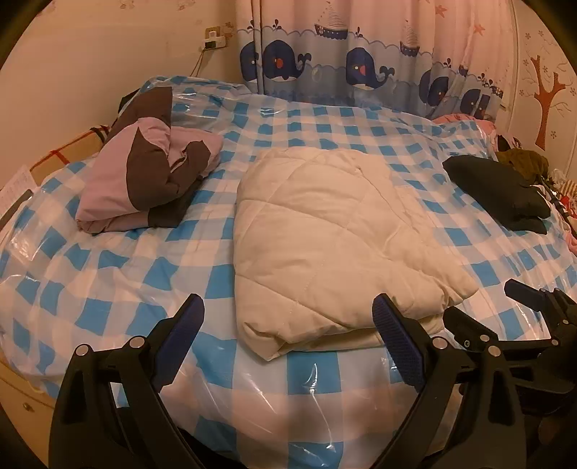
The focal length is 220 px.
Which of these two is further from the camera: the blue checked cover at column 108, row 289, the spot at pixel column 194, row 234? Answer in a sentence.
Between the blue checked cover at column 108, row 289 and the spot at pixel column 194, row 234, the greater distance from the camera belongs to the spot at pixel column 194, row 234.
The spot at pixel column 179, row 282 closer than the spot at pixel column 315, row 71?
Yes
Which is farther away in this picture, the spot at pixel column 329, row 68 or the spot at pixel column 442, row 198? Answer in a sentence.
From the camera's viewpoint, the farther of the spot at pixel column 329, row 68 and the spot at pixel column 442, row 198 is the spot at pixel column 329, row 68.
Is the spot at pixel column 161, row 313 at a shallower depth than the spot at pixel column 140, row 114?
Yes
